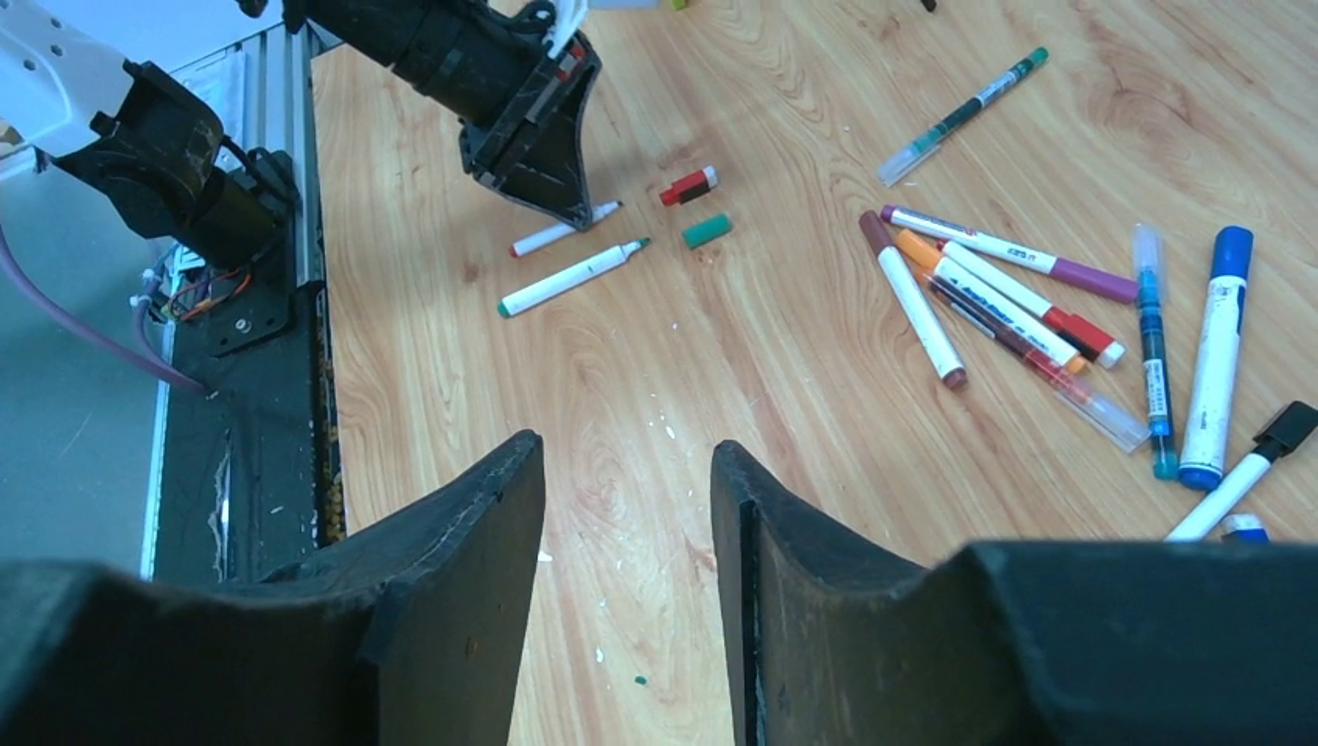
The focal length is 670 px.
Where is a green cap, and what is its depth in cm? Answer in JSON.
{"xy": [715, 226], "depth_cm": 43.5}
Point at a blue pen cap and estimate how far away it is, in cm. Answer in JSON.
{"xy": [1233, 247], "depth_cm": 33.8}
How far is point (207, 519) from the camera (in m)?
0.438
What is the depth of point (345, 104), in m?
0.610
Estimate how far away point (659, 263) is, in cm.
44.2
